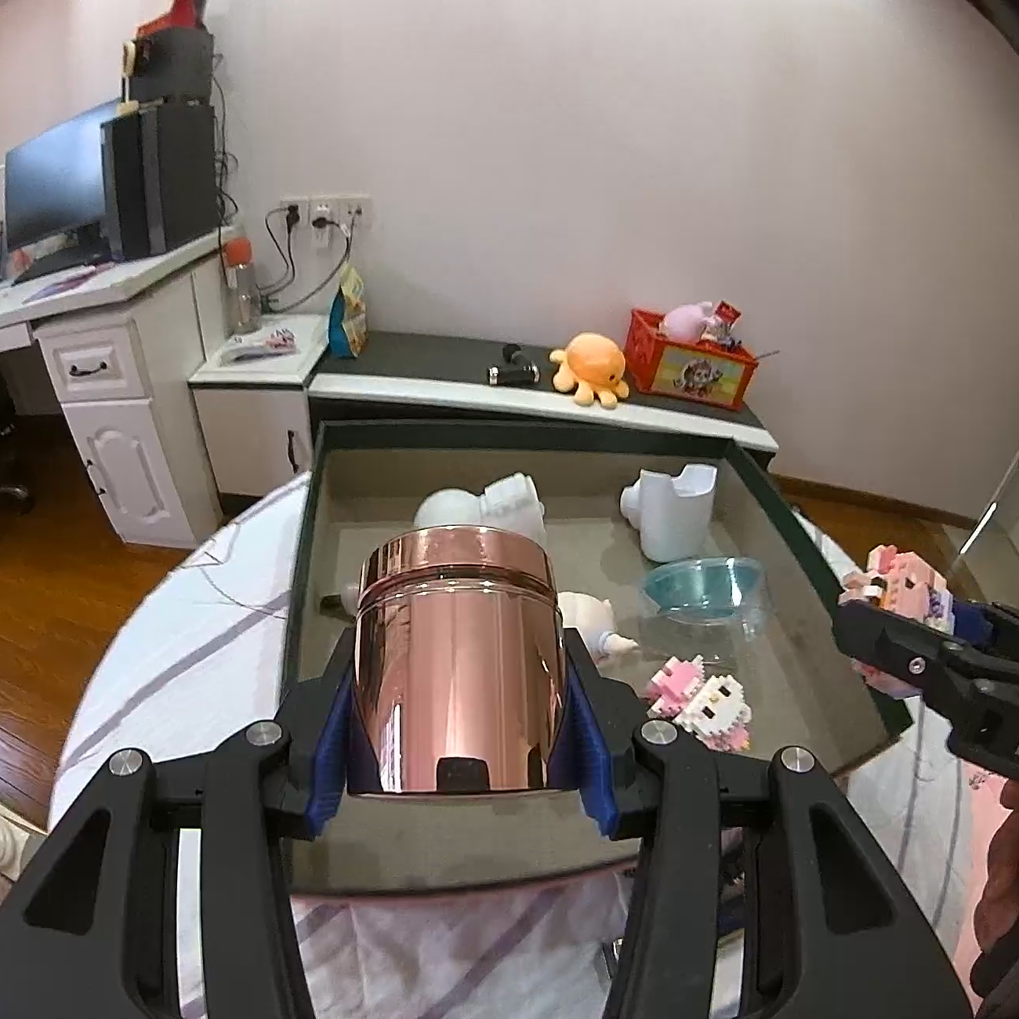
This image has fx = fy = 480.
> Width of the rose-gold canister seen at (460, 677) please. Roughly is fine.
Around 4 cm.
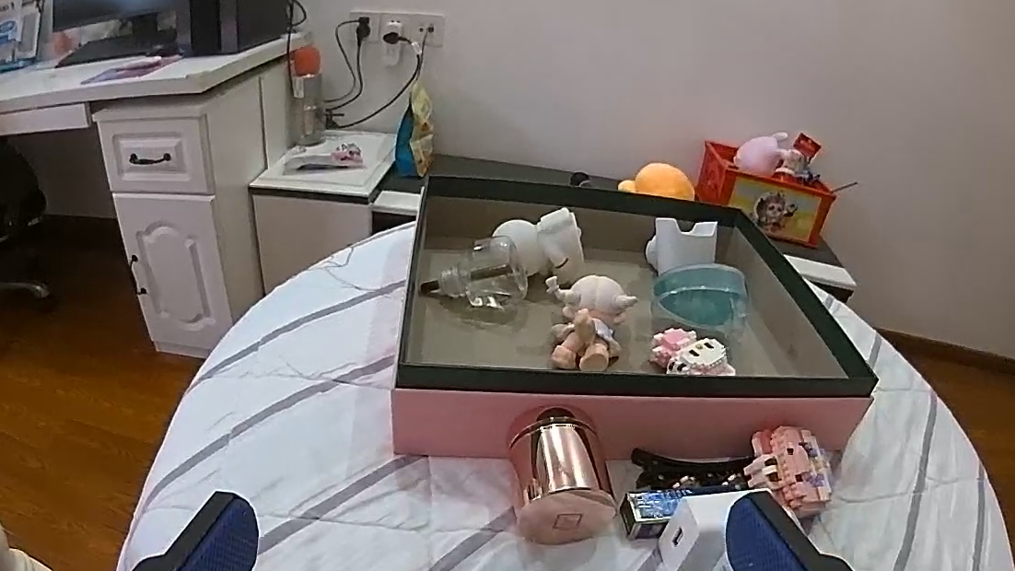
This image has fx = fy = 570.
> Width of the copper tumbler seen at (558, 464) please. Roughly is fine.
Around 4 cm.
